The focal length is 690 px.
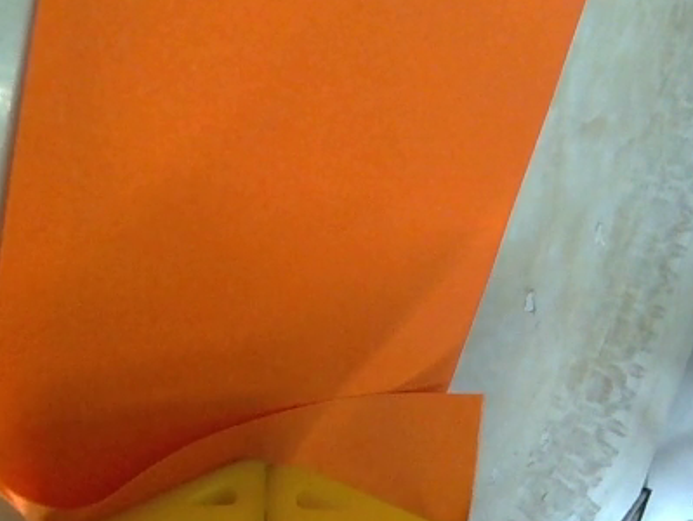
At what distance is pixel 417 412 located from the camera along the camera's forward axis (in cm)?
12.5

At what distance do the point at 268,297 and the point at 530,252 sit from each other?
9.9 cm

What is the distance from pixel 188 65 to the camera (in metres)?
0.063

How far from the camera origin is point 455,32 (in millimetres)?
102

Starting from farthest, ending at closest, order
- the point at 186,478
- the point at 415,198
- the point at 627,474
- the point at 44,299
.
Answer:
1. the point at 627,474
2. the point at 415,198
3. the point at 186,478
4. the point at 44,299

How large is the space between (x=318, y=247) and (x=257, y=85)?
2.5cm

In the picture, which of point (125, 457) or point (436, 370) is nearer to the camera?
point (125, 457)

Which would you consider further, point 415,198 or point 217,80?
point 415,198

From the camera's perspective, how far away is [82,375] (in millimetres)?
63

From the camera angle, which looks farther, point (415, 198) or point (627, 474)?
point (627, 474)

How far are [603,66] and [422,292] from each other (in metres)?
0.088

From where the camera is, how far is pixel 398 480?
0.397 ft

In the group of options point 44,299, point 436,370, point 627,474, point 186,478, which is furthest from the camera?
point 627,474

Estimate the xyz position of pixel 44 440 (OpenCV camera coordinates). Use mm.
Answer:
(-28, 17, 62)

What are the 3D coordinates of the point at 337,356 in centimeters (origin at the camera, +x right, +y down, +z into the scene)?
(-0.1, 1.4, 10.2)

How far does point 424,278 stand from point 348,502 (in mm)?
48

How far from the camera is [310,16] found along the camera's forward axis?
7.5 centimetres

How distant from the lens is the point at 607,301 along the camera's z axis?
25.7cm

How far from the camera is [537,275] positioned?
0.178 metres

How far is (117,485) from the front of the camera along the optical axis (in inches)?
2.83

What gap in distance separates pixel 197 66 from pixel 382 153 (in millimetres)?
38

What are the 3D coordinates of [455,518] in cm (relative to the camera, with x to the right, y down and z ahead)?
(2.1, 5.1, 14.0)
